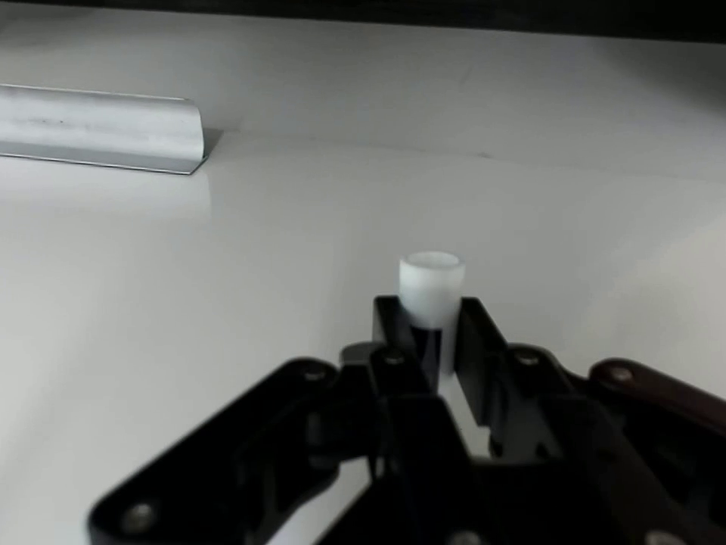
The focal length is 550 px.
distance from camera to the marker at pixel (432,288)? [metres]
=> 0.161 metres
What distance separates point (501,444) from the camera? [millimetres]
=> 131 millimetres
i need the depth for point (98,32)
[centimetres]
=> 109.1 centimetres
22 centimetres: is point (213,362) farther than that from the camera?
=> yes
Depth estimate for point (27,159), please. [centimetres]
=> 49.8 centimetres
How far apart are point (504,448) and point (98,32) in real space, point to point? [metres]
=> 1.235 metres
